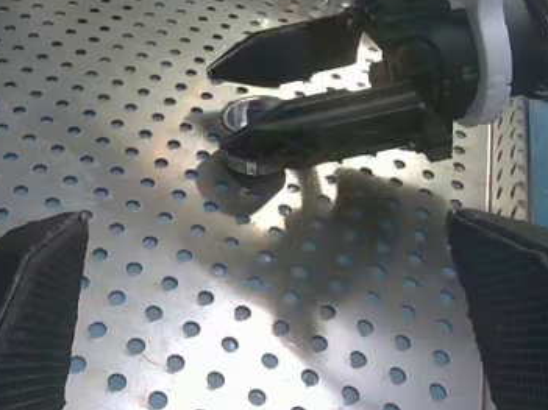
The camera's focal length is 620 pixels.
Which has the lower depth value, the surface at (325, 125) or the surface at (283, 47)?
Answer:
the surface at (325, 125)
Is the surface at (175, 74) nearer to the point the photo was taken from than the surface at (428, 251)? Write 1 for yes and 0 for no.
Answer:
0
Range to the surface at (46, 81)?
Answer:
0.296 metres
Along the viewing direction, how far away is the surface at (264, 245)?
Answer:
0.248 metres
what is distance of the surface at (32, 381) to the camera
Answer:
0.073 metres
